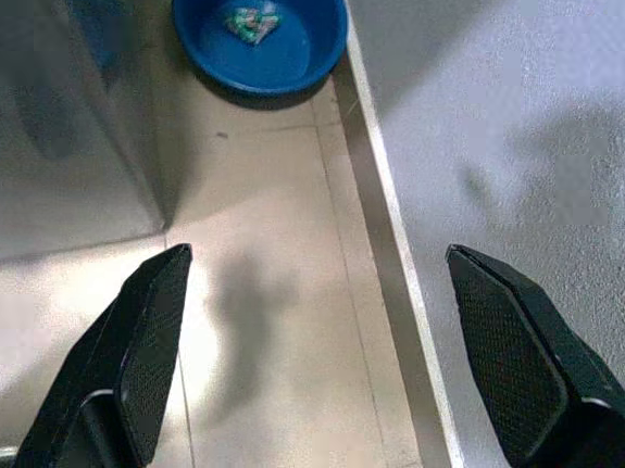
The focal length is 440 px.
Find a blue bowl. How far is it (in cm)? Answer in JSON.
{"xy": [310, 36], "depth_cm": 81.5}
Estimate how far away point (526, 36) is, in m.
0.377
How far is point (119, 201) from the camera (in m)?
0.507
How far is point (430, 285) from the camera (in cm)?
60.1
